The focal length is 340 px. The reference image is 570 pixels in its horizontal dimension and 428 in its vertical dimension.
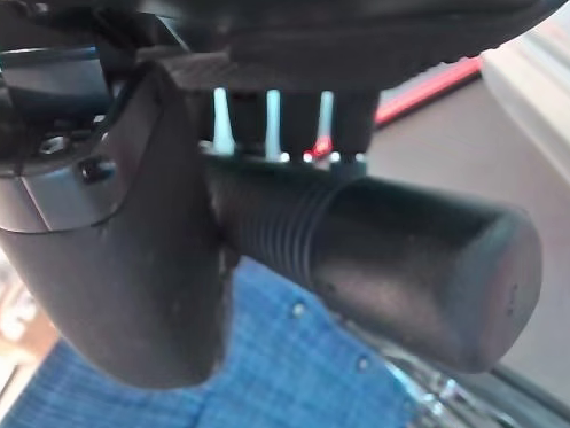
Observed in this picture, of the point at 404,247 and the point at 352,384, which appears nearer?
the point at 404,247

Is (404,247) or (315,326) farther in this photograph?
(315,326)

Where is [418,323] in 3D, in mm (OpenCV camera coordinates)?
(23, 19, 65)

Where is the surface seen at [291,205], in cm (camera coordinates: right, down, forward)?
(0.1, -0.2, 8.1)

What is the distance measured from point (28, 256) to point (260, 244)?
0.048 meters

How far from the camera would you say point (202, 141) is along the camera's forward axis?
0.111 metres

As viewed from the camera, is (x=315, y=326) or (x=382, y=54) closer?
(x=382, y=54)

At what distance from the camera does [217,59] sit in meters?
0.067

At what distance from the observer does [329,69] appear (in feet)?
0.214

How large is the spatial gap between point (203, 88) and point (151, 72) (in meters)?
0.030

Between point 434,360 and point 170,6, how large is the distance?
3.02 inches

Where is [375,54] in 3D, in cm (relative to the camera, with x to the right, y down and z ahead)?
(1.6, -2.8, 6.1)

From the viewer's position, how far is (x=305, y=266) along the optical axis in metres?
0.077

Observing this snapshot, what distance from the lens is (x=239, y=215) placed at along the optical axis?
0.087 meters

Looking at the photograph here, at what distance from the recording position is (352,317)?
0.076 m

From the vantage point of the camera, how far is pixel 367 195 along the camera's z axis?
0.250 ft

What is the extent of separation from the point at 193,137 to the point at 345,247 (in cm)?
4.0

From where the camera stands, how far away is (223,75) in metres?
0.074

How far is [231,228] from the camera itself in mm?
88

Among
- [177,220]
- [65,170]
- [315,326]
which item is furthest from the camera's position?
[315,326]

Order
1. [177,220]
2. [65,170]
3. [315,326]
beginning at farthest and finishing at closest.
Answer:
1. [315,326]
2. [177,220]
3. [65,170]

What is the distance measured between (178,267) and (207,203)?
1.6 centimetres
